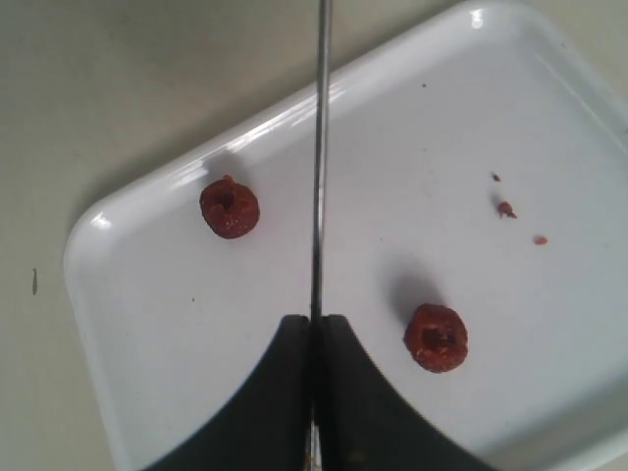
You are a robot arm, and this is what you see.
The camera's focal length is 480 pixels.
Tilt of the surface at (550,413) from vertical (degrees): 87
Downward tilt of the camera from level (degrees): 70
